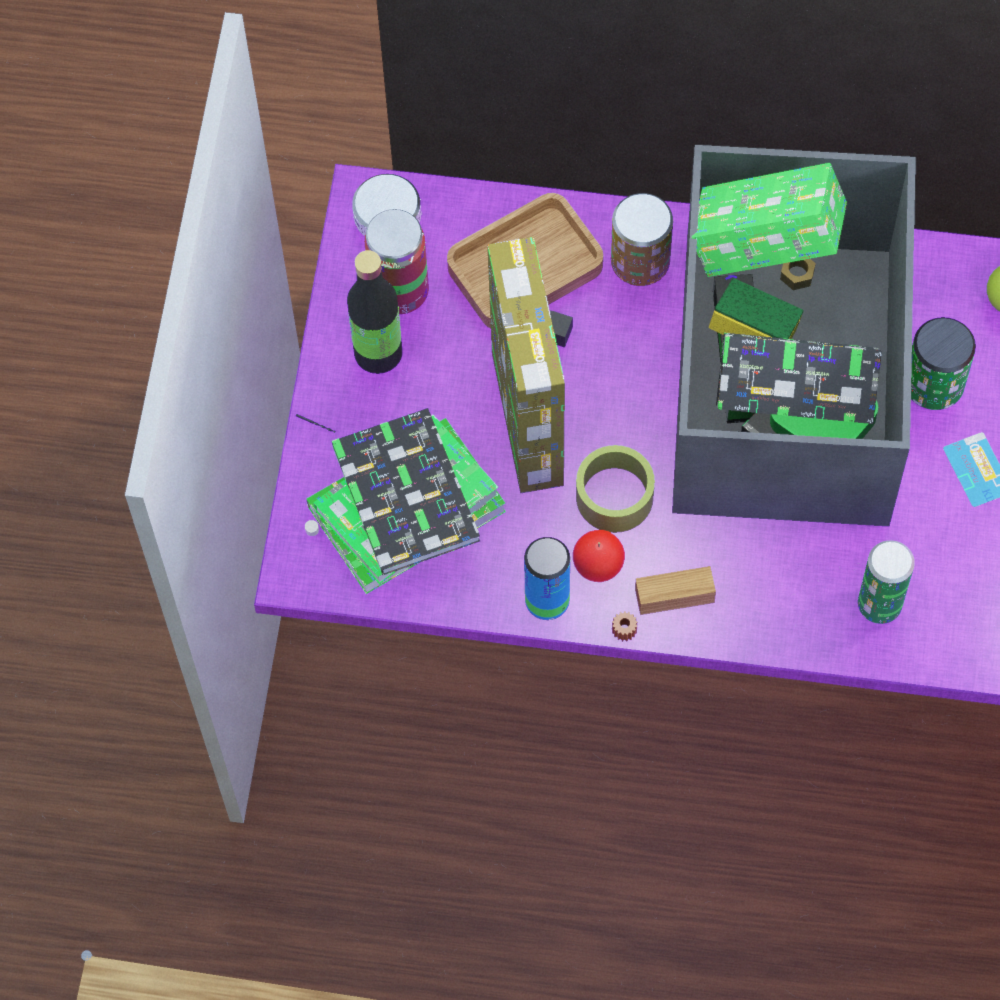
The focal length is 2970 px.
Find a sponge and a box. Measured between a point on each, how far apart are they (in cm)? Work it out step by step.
Sponge: at (754, 313), depth ≈ 356.5 cm
Box: at (769, 220), depth ≈ 342.0 cm
Difference across the image ≈ 9.8 cm
Depth difference = 356.5 - 342.0 = 14.5 cm
Straight-line distance = √(difference across the image² + depth difference²) = √(9.8² + 14.5²) = 17.5 cm
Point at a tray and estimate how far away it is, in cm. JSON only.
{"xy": [555, 244], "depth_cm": 370.4}
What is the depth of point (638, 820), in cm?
428.8
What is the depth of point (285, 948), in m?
4.22
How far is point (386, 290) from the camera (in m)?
3.49
